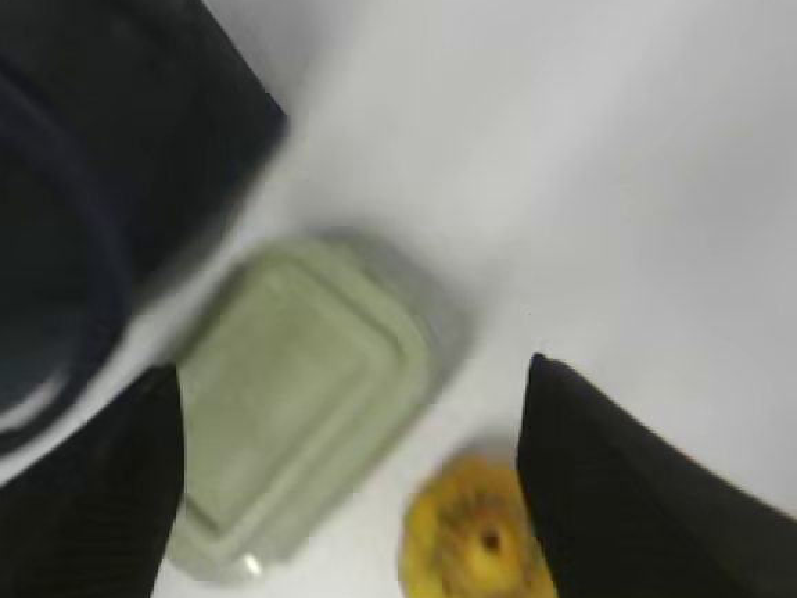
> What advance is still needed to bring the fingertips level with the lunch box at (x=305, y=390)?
6.1 in.
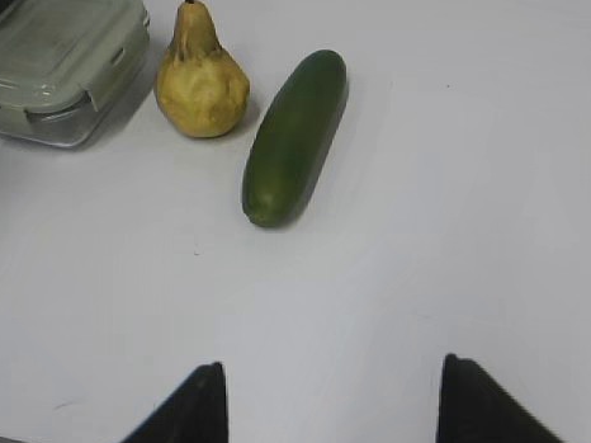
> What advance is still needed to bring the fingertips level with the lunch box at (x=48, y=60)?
14.3 in.
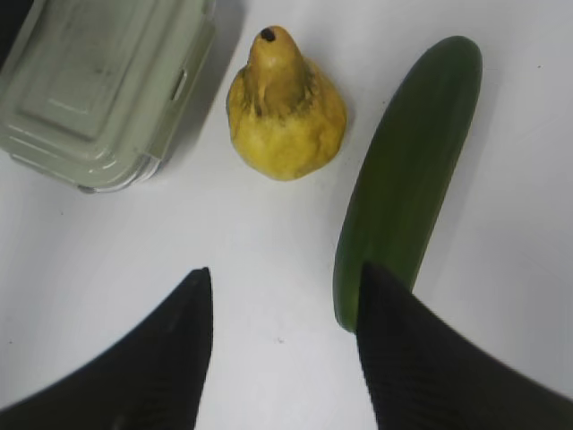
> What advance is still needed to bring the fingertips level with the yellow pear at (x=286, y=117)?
4.9 in.
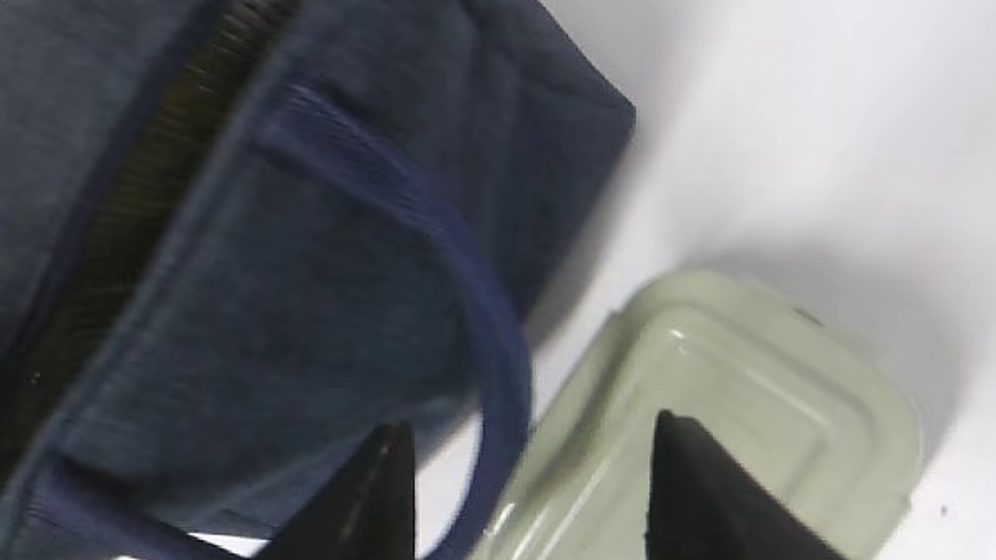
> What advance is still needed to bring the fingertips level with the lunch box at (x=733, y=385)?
5.2 in.
